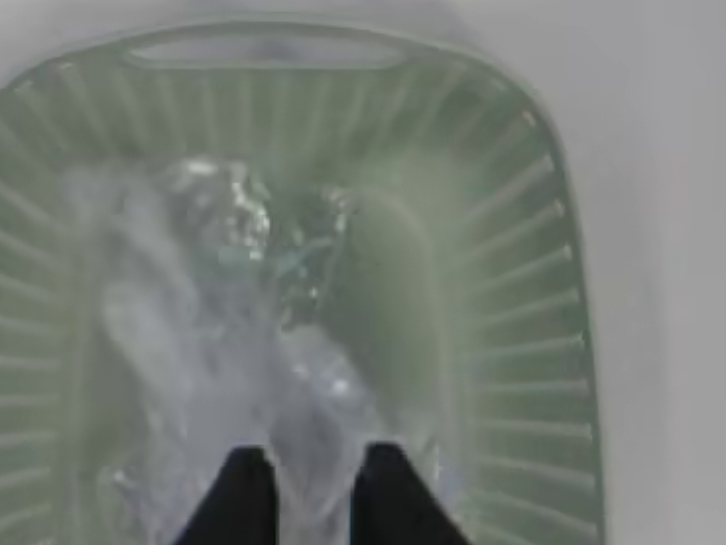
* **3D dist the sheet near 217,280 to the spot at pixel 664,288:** 150 millimetres
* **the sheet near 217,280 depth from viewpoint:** 313 millimetres
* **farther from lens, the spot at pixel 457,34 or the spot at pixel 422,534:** the spot at pixel 457,34
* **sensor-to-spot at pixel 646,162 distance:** 336 millimetres
